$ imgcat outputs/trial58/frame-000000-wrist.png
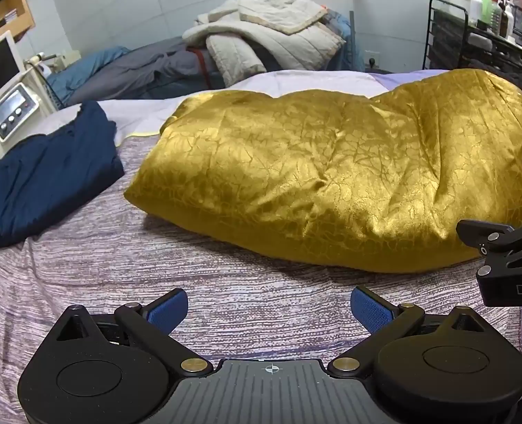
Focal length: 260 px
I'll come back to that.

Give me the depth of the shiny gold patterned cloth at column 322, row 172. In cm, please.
20.9
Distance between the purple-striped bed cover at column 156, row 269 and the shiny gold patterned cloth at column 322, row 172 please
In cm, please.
19.2
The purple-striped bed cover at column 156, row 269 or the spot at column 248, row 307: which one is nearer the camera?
spot at column 248, row 307
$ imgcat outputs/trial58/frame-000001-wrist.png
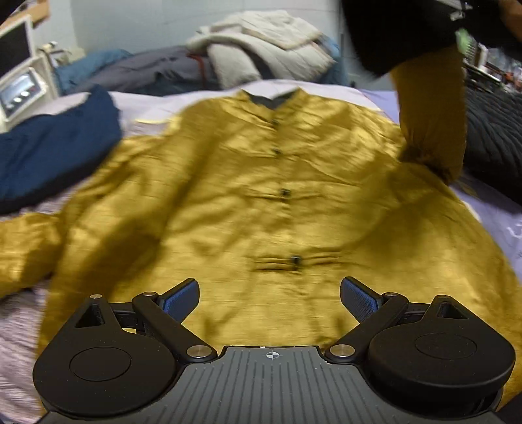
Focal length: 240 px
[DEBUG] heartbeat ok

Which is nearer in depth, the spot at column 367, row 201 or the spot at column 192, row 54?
spot at column 367, row 201
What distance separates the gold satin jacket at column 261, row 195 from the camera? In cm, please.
27.3
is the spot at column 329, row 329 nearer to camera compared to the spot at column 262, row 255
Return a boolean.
true
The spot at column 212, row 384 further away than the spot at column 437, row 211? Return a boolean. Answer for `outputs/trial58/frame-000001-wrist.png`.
false
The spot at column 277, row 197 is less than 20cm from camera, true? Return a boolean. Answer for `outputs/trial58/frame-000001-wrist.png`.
false
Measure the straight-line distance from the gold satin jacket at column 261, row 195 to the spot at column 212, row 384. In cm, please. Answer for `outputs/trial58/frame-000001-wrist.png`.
23.5
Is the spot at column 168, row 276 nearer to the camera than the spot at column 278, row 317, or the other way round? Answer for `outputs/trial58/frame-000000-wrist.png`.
spot at column 278, row 317
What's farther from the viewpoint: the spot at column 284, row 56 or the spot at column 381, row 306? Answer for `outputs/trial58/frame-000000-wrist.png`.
spot at column 284, row 56
